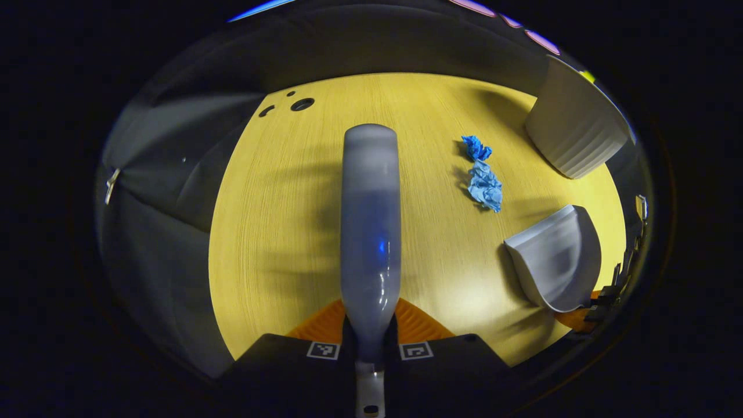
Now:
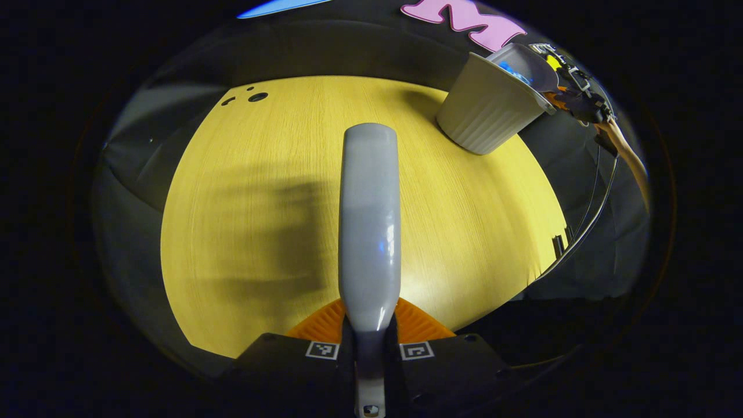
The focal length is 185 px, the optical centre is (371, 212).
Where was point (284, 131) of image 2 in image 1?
hidden
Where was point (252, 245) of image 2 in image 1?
hidden
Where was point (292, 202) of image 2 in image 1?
hidden
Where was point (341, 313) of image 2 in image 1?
on the gripper
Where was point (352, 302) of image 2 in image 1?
on the gripper
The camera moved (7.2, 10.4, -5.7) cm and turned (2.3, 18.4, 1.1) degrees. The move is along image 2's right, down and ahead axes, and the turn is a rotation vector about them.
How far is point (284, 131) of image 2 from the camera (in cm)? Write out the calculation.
Match in image 1: hidden, so can't triangulate
Depth by eye ≈ 28.4 cm
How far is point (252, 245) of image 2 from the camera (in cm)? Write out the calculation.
Match in image 1: hidden, so can't triangulate
Depth by eye ≈ 20.4 cm
